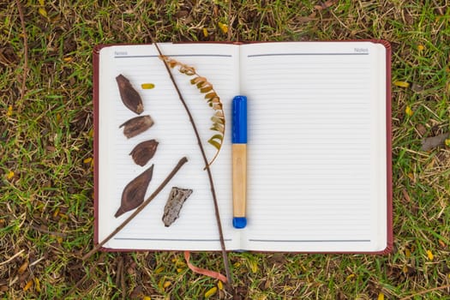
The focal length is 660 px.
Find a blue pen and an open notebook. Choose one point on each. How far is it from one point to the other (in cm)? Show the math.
Blue pen: at (238, 161), depth ≈ 65.7 cm
Open notebook: at (285, 147), depth ≈ 66.3 cm
Difference across the image ≈ 4.9 cm
Depth difference = 66.3 − 65.7 = 0.6 cm
Total distance = √(difference across the image² + depth difference²) = √(4.9² + 0.6²) = 4.9 cm
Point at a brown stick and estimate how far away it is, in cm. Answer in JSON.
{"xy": [208, 170], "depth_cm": 66.6}
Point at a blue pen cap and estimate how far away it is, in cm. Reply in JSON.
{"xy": [239, 120], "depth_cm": 65.3}
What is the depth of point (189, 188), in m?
0.67
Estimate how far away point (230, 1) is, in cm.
70.2
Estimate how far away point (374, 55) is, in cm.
66.6
